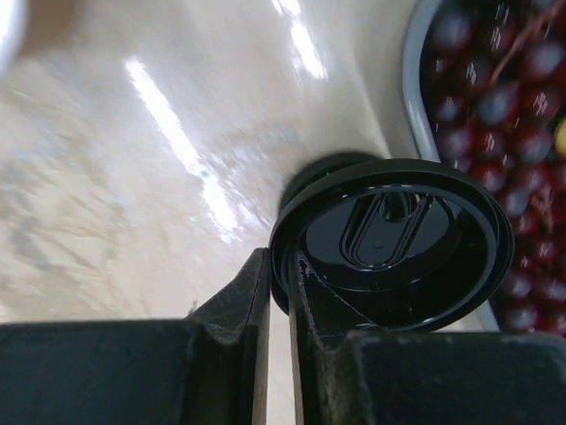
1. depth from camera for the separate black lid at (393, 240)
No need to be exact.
16 cm.
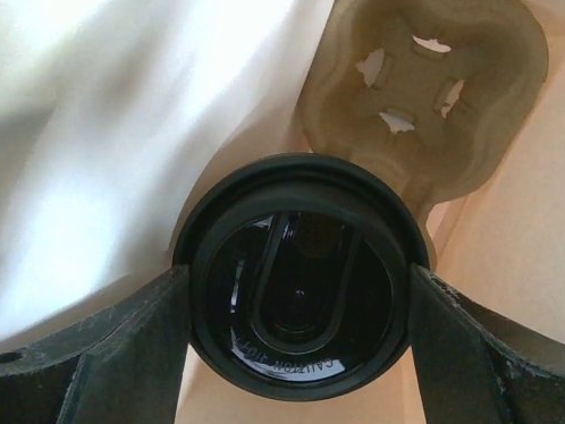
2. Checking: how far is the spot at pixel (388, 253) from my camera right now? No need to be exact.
14 cm.
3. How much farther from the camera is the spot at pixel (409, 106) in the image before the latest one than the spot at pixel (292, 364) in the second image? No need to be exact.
4 cm.
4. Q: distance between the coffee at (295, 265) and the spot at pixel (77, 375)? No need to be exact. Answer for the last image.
9 cm.
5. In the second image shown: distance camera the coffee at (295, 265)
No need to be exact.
15 cm.
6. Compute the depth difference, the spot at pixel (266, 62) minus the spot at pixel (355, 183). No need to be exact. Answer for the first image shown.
11 cm.
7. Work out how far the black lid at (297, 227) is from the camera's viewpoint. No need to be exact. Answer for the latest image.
15 cm.
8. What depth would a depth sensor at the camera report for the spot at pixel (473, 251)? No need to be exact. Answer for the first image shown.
15 cm.
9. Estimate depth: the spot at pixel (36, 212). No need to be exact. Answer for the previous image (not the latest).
27 cm.
